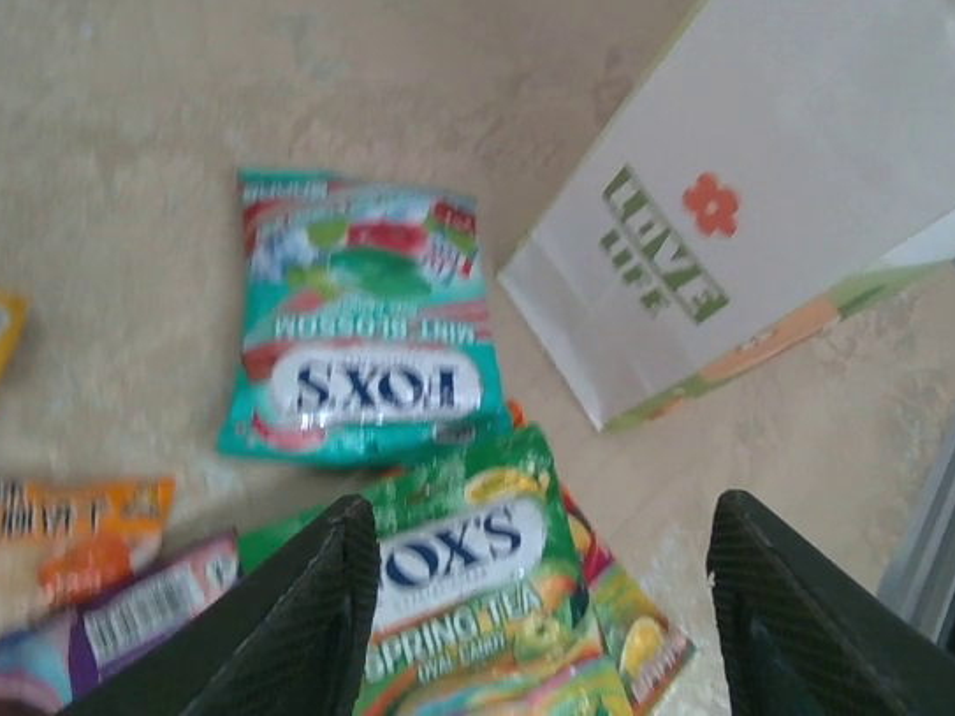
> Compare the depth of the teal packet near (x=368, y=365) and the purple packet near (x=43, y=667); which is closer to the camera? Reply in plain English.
Between the teal packet near (x=368, y=365) and the purple packet near (x=43, y=667), the one more in the foreground is the purple packet.
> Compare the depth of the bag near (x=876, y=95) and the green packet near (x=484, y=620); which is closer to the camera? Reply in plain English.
Between the bag near (x=876, y=95) and the green packet near (x=484, y=620), the one more in the foreground is the bag.
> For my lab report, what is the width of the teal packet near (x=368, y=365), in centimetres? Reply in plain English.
A gripper closing on the teal packet near (x=368, y=365) needs an opening of about 11.9 cm.
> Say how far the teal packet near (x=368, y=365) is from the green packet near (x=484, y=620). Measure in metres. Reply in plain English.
The real-world distance between the teal packet near (x=368, y=365) and the green packet near (x=484, y=620) is approximately 0.120 m.
